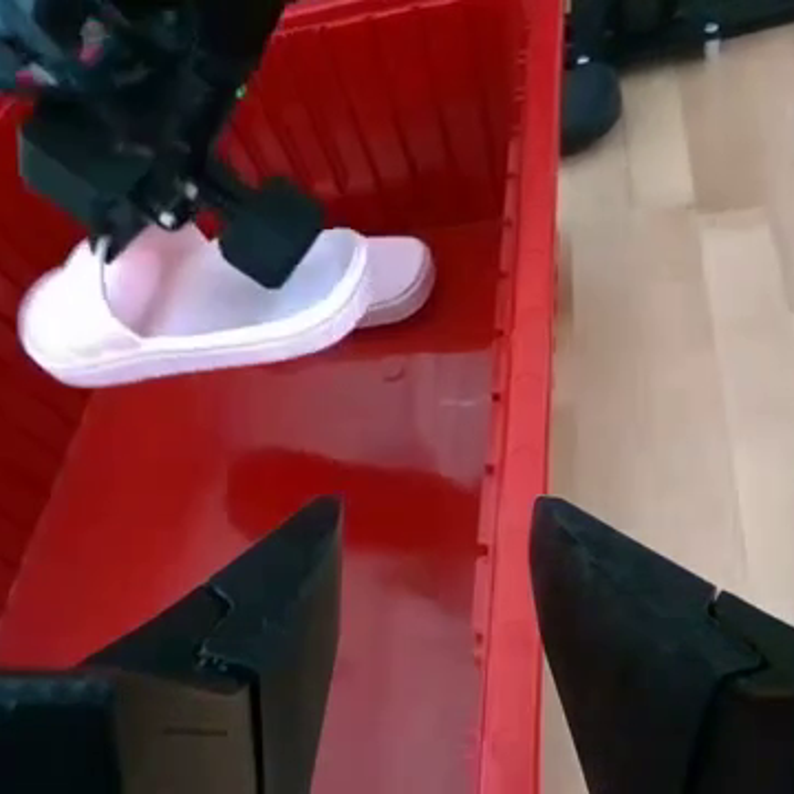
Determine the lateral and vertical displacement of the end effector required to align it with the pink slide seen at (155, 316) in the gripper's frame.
Move the gripper 5.7 in to the left and 1.6 in down.
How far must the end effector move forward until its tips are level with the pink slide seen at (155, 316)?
Around 12.8 in forward.
